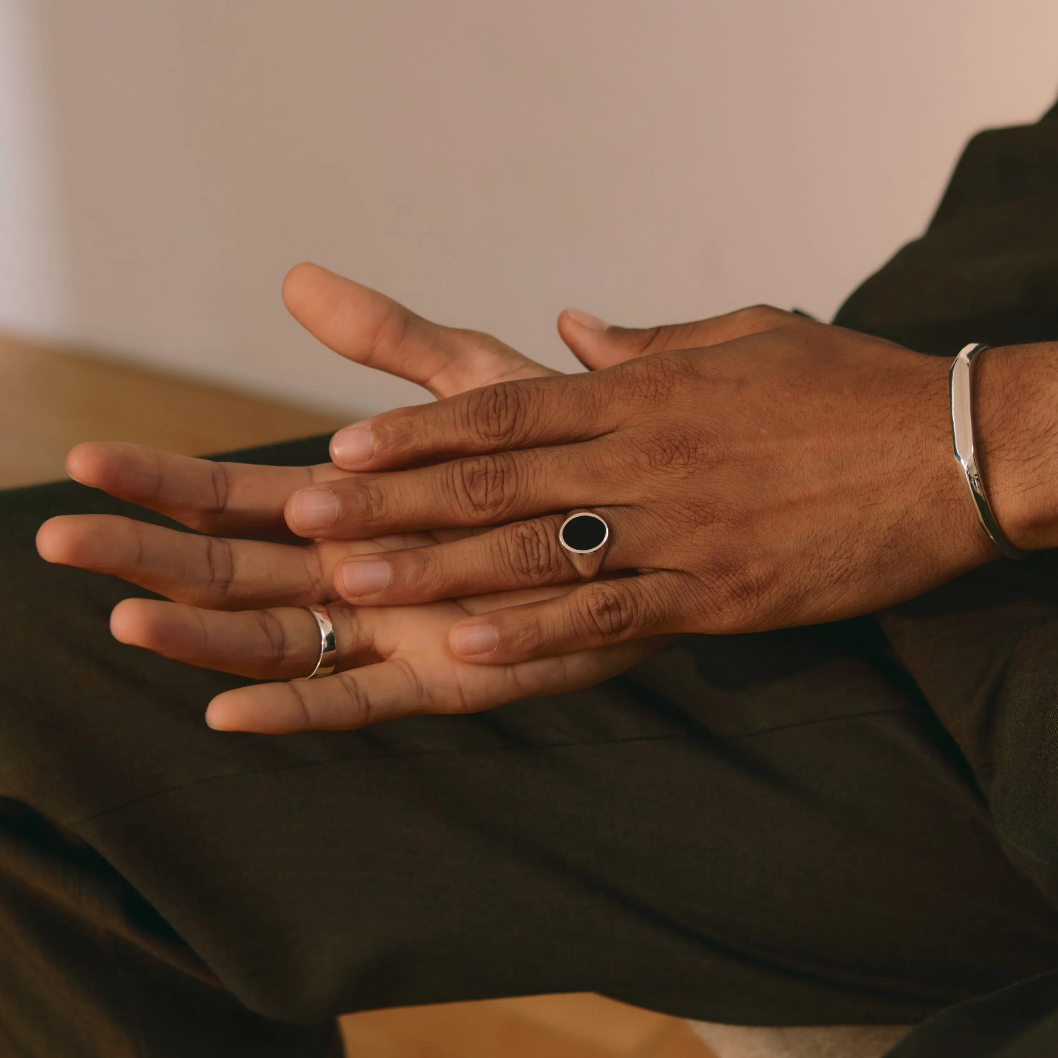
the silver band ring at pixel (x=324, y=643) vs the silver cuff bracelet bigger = silver cuff bracelet
